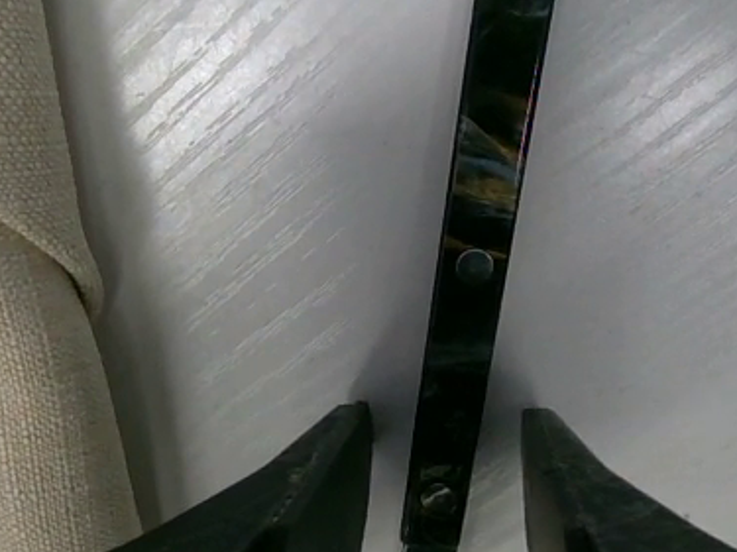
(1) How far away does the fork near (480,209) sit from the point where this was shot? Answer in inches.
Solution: 5.0 inches
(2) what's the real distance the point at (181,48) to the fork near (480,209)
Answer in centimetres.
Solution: 5.3 centimetres
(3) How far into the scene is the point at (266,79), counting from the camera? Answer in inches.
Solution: 5.1 inches
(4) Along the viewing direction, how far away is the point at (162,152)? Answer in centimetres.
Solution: 13.5 centimetres
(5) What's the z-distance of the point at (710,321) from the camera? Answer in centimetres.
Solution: 13.8 centimetres
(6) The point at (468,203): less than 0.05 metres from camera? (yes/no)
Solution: no
